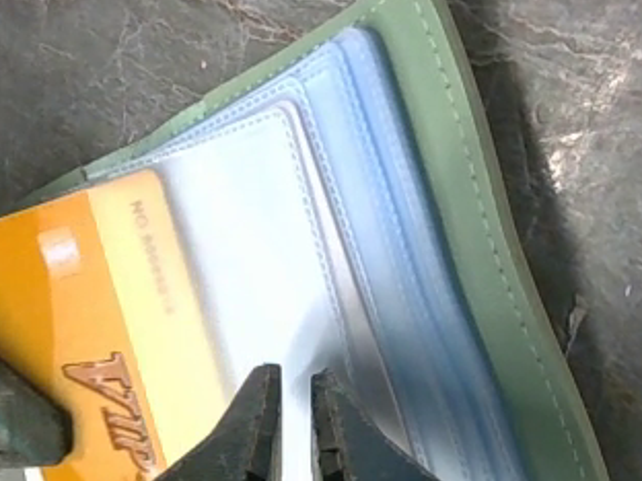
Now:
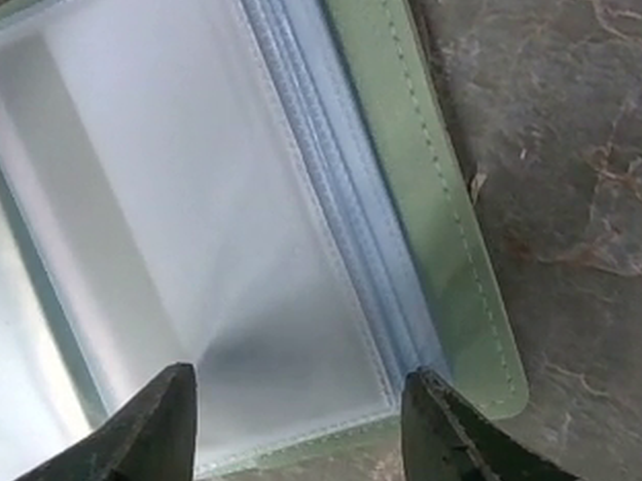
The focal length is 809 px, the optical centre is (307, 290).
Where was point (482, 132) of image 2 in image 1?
[583, 262]
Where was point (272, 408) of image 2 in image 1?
out of view
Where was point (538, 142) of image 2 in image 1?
out of view
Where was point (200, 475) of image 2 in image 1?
out of view
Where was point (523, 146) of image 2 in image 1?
[628, 282]
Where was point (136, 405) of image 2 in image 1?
on the gripper
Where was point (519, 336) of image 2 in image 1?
out of view
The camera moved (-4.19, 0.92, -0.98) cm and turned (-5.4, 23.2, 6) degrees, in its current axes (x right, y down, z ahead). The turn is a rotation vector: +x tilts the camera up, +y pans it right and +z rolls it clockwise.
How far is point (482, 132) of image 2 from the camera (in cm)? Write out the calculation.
Same point in image 1: (583, 262)
Lens distortion: small
Corrected for the turn = (583, 262) rotated by (5.4, -23.2, -6) degrees = (238, 177)
Shift in x = 238 − 482 = -244 px
Pixels from centre = 238 − 307 = -69 px
Depth = (focal length × move right − pixels from centre × move ahead) / shift = (809 × (-4.19) − (-69) × (-0.98)) / (-244) = (-3389.71 − 67.62) / (-244) = -3457.33 / (-244) = 14.2 cm
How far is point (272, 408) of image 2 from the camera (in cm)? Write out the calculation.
Same point in image 1: out of view, so can't triangulate
Depth ≈ 15.9 cm
